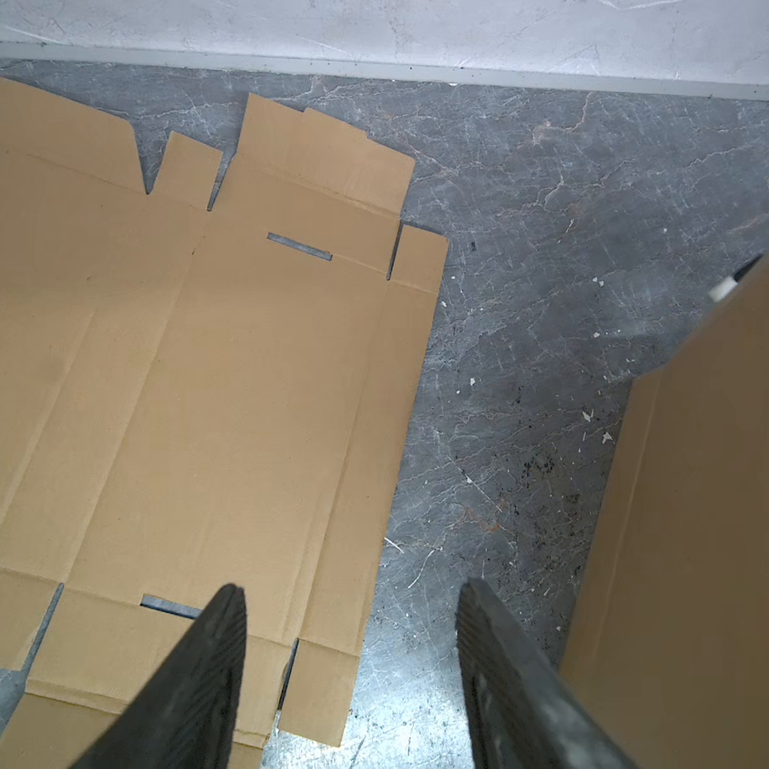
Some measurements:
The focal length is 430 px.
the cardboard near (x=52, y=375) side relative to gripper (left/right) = left
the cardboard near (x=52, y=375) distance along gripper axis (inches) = 8.6
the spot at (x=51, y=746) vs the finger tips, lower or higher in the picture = lower
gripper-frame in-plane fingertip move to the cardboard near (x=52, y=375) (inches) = left by 8.5 / down by 2.4
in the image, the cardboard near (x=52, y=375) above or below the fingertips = above
